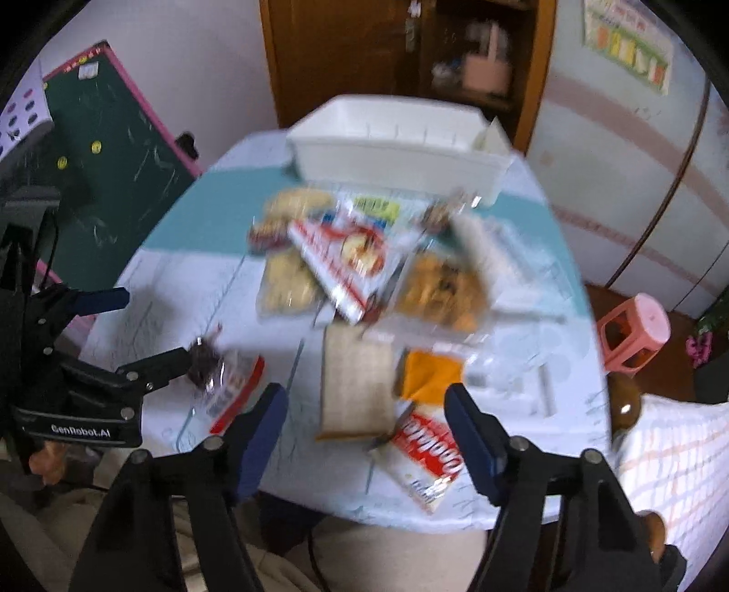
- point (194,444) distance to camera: 7.4 in
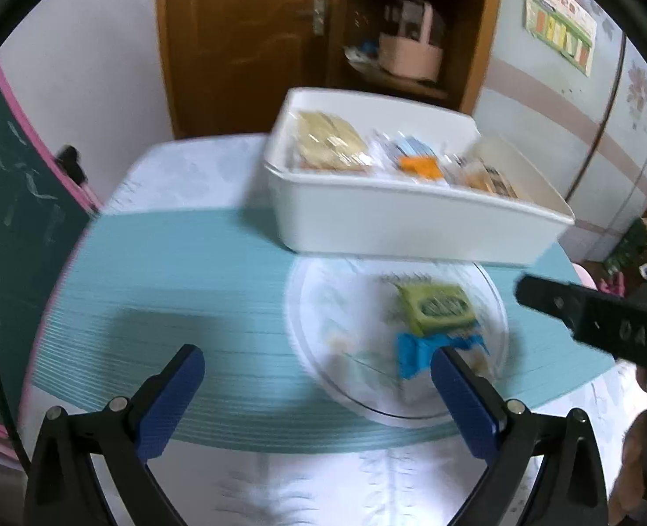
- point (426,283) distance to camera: 8.8 in
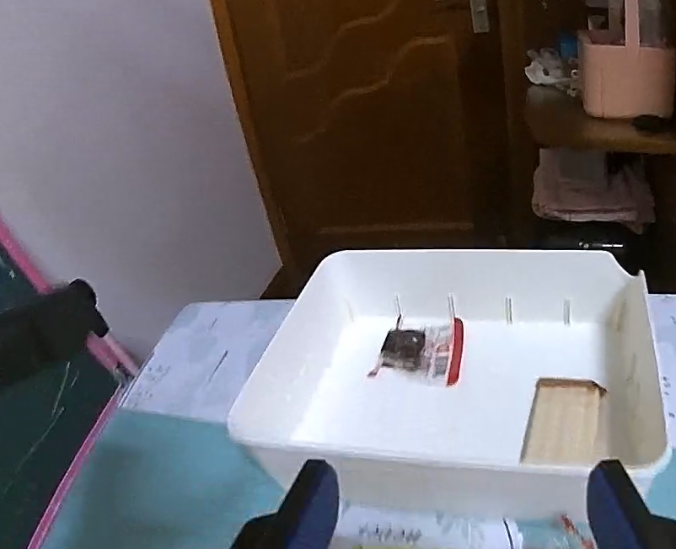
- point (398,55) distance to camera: 53.6 in
